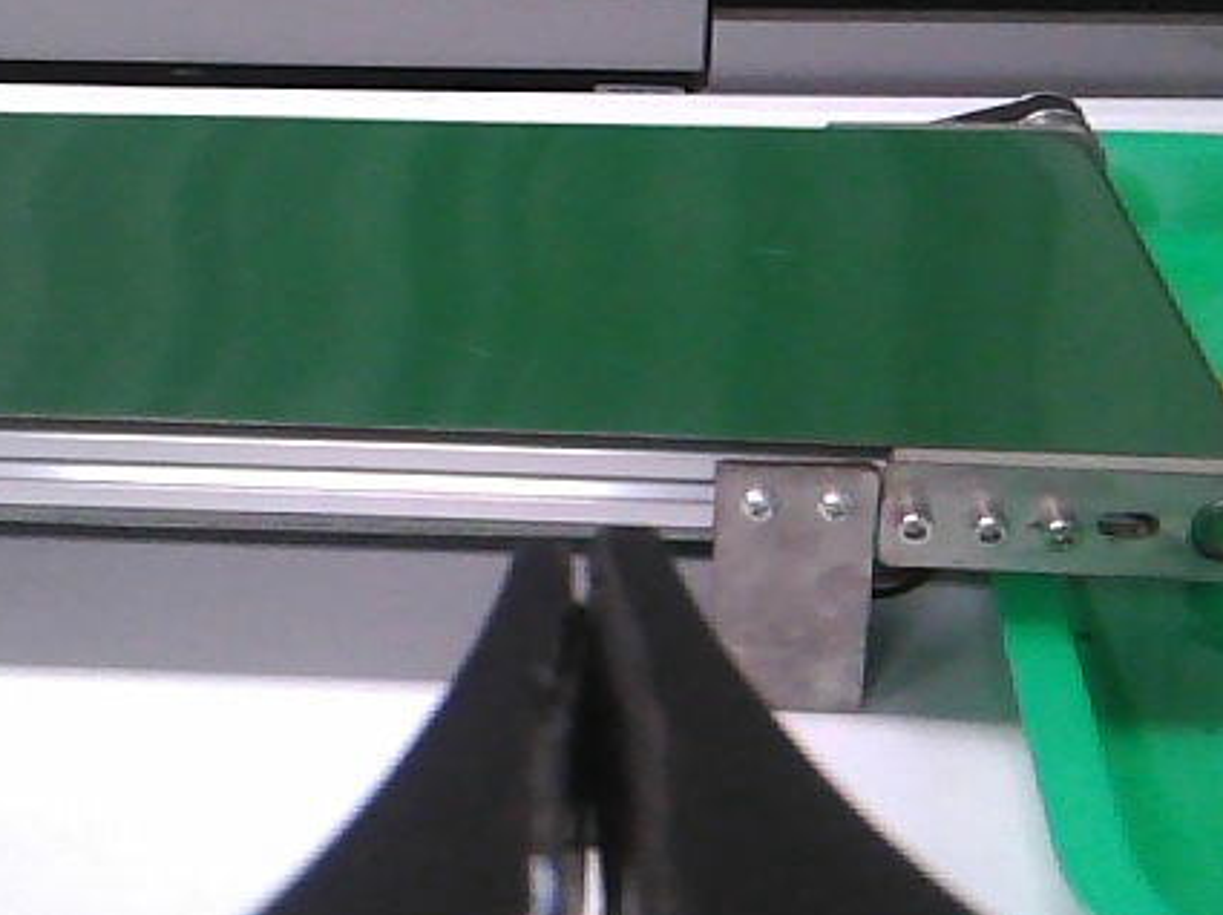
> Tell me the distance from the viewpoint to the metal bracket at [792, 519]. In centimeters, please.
29.3 cm
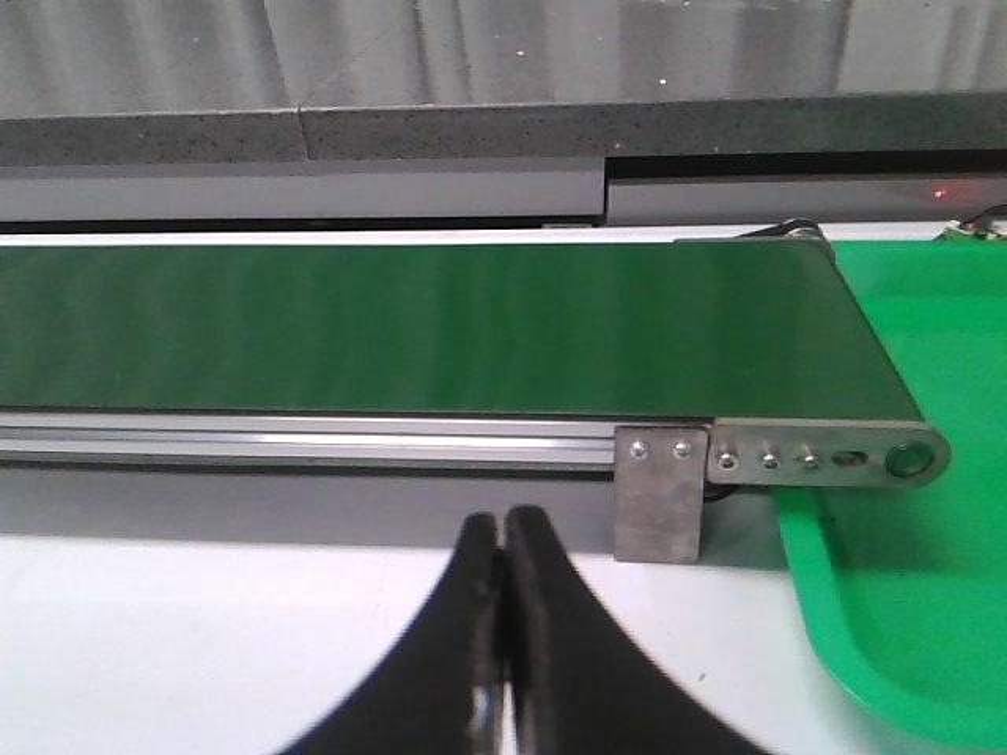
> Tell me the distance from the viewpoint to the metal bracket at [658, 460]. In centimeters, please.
28.7 cm
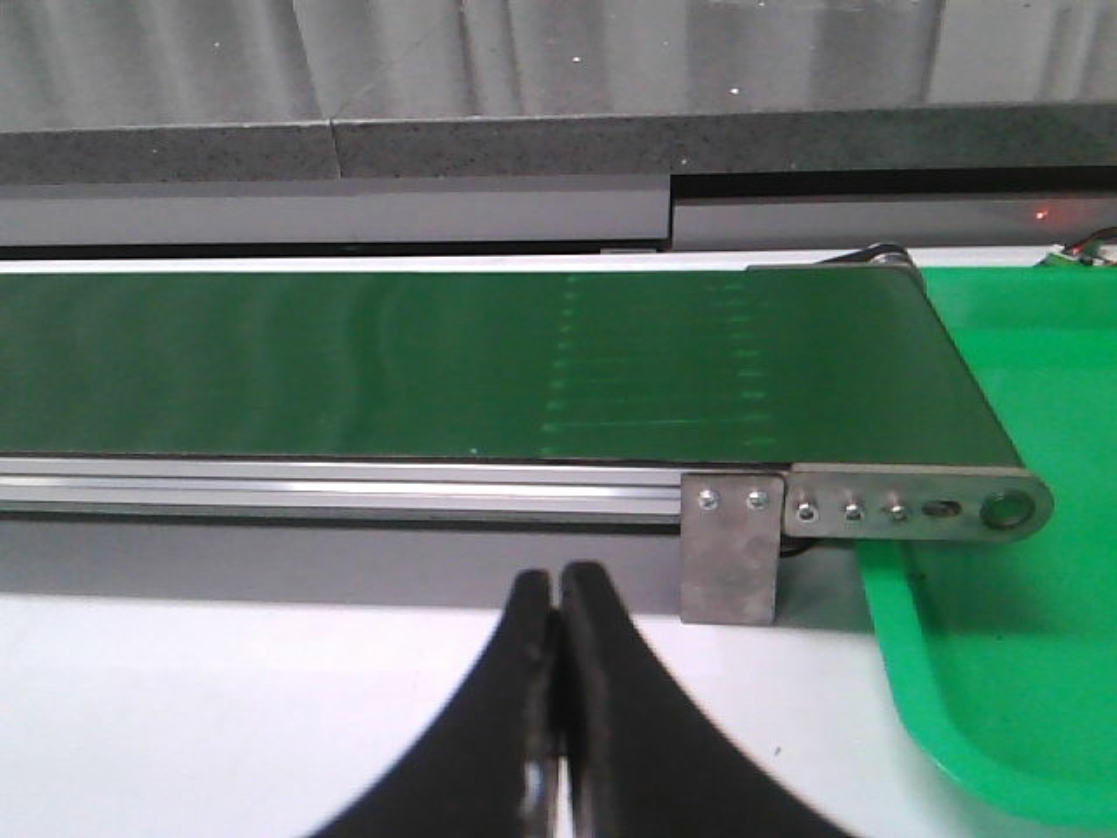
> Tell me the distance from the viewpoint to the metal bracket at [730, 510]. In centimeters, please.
28.7 cm
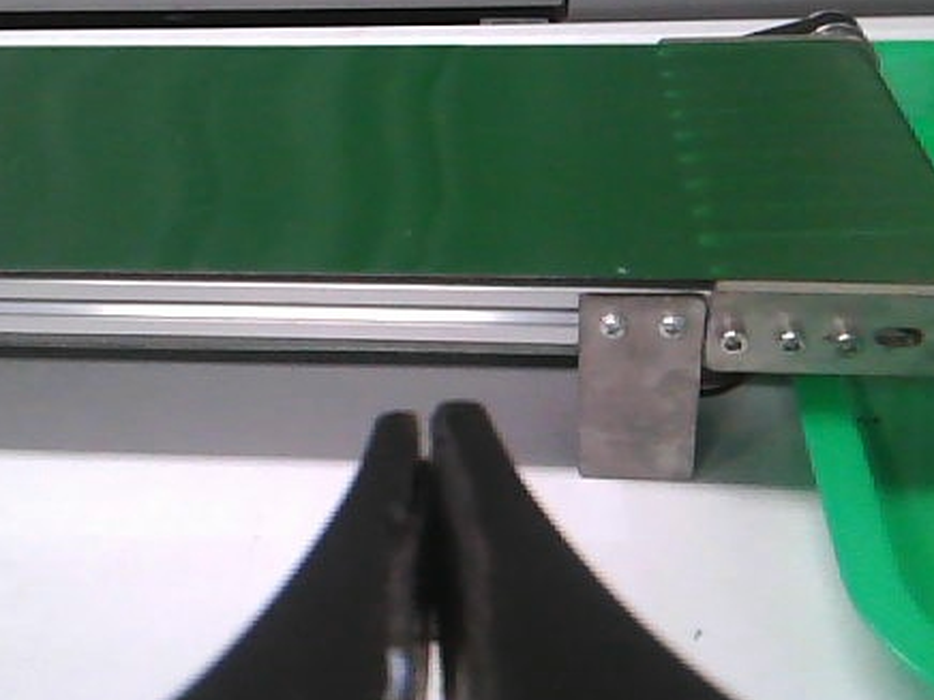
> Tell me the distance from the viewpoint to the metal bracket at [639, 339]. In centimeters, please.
28.7 cm
